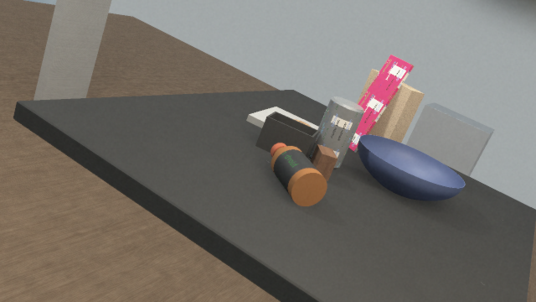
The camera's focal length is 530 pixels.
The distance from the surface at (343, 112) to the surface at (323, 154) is 10 cm.
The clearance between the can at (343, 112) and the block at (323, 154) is 2 cm.
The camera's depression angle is 18°.
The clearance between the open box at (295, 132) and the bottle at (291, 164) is 5 cm.
